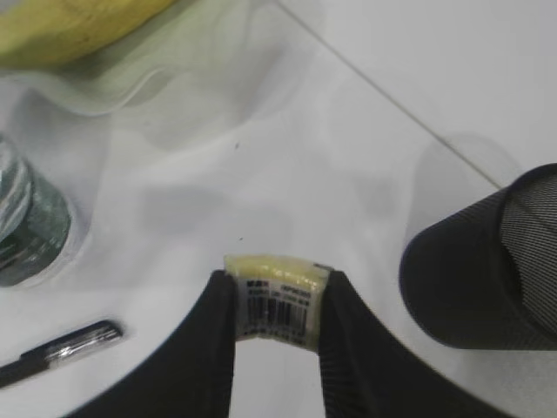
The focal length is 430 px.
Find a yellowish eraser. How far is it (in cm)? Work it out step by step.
Position in the image: (277, 300)
Endpoints: (266, 338), (278, 256)
Apparent size = √((278 - 266)² + (338 - 256)²) = 83 px
Real size ≈ 2.3 cm
Depth = focal length × real size / apparent size = 430 × 2.3 / 83 = 11.9 cm
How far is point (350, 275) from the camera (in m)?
0.270
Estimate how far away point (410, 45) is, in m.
0.339
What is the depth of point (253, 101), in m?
0.300
